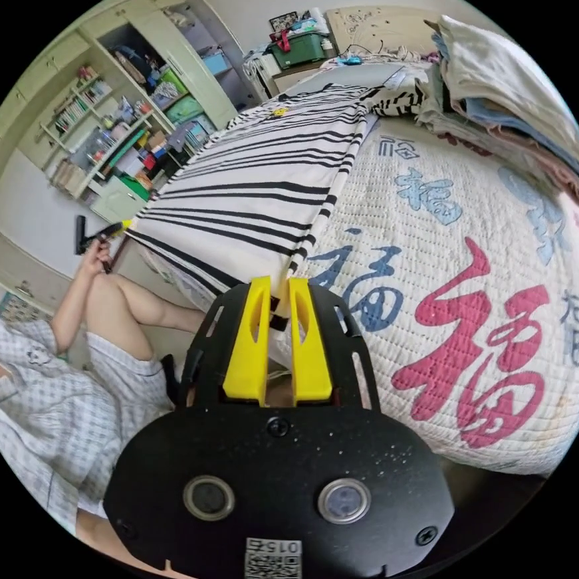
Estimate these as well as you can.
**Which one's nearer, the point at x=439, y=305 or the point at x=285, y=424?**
The point at x=285, y=424, by the look of it.

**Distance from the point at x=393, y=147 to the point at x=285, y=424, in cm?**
Around 41.3 centimeters.

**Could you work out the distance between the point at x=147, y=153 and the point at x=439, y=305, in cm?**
304.1 centimeters or so.

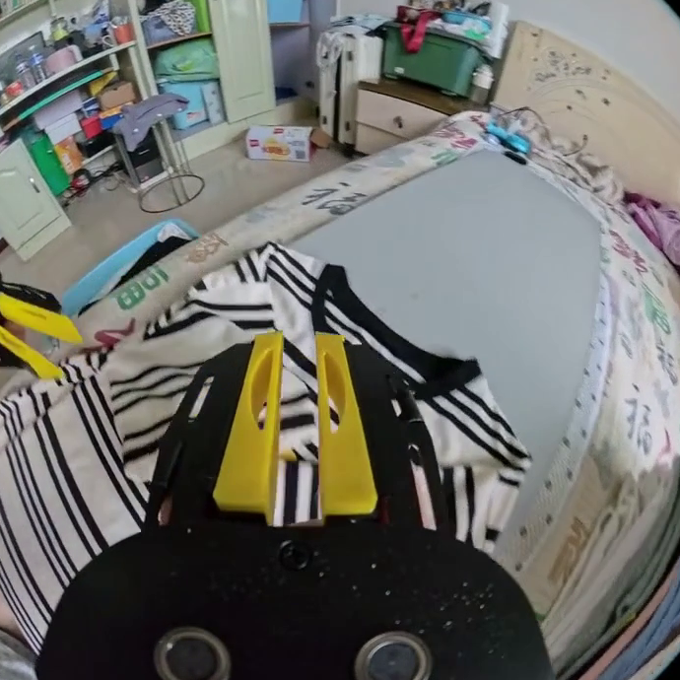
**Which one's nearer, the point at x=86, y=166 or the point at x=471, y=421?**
The point at x=471, y=421, by the look of it.

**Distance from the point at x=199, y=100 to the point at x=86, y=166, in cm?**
Around 109.9 centimeters.

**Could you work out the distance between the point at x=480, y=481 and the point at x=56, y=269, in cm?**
212.2 centimeters or so.

